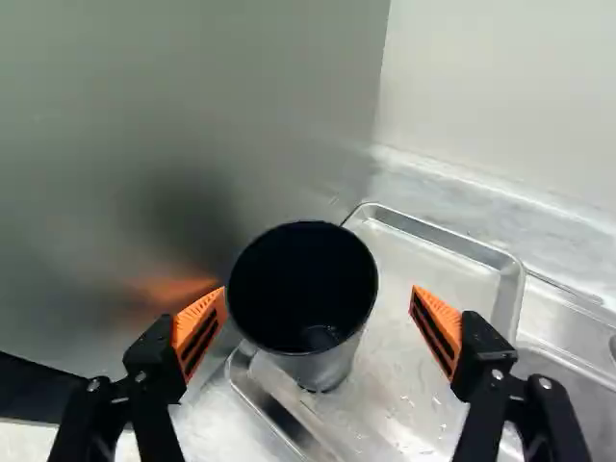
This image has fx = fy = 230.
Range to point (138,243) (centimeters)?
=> 11.4 centimeters.
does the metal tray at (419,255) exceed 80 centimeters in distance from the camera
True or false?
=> False.
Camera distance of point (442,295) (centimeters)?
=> 29.7 centimeters.
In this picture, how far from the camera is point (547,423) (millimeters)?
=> 83 millimeters.
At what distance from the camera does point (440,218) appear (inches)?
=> 14.1 inches.
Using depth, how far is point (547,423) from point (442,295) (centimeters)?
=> 22.7 centimeters.
